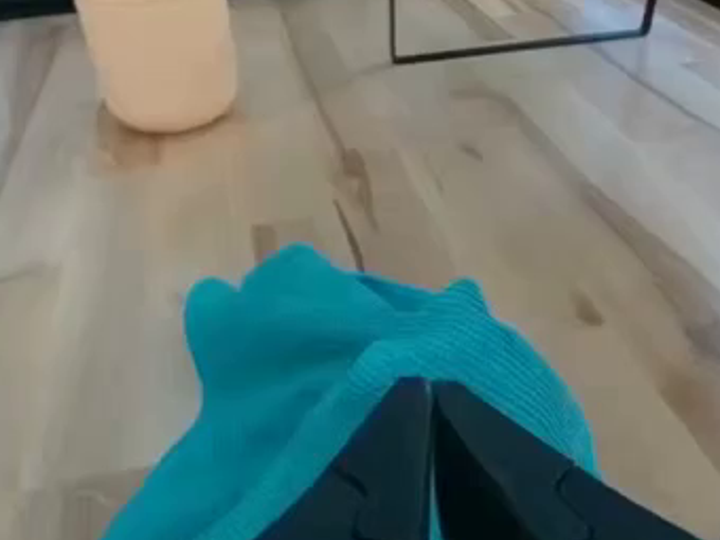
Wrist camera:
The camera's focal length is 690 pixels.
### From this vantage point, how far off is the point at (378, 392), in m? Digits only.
0.155

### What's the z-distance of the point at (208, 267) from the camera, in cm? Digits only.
32.0

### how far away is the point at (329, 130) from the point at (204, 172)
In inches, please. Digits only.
3.2

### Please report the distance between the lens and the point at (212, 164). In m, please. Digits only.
0.398

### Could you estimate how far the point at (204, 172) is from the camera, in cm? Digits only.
39.0

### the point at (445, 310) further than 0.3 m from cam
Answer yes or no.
no

